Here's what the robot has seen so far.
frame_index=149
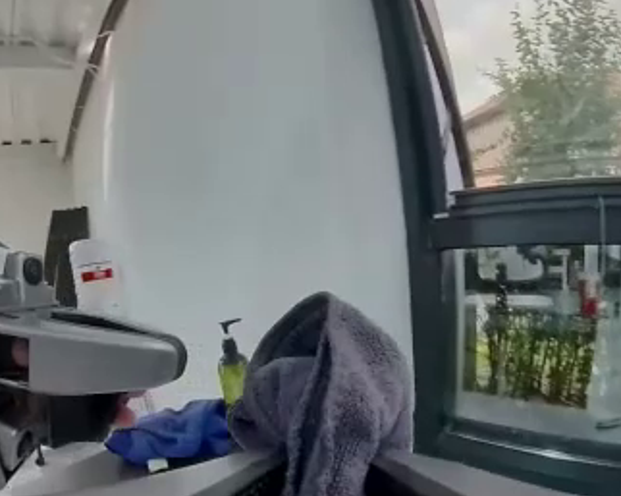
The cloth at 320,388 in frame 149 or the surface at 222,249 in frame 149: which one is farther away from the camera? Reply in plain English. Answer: Probably the surface at 222,249 in frame 149.
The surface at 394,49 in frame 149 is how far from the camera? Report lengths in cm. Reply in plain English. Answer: Roughly 64.2 cm.
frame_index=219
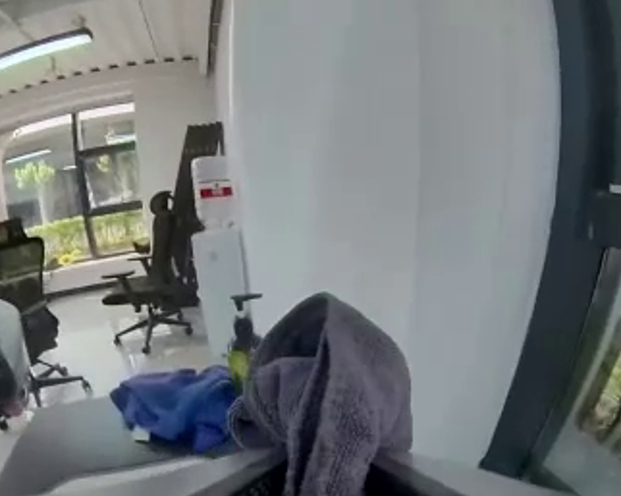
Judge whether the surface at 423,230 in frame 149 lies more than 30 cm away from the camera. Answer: yes
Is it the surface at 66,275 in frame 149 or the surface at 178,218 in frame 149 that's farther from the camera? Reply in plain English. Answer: The surface at 66,275 in frame 149.
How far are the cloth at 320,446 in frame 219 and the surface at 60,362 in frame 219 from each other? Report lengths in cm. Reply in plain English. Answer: I get 295.1 cm.
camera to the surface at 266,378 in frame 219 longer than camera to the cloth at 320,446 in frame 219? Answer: yes
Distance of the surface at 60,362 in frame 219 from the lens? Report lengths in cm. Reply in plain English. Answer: Roughly 193.5 cm.
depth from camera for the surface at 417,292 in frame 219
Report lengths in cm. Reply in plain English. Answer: 25.9 cm.
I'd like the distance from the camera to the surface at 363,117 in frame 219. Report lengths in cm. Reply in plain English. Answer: 31.9 cm or so.
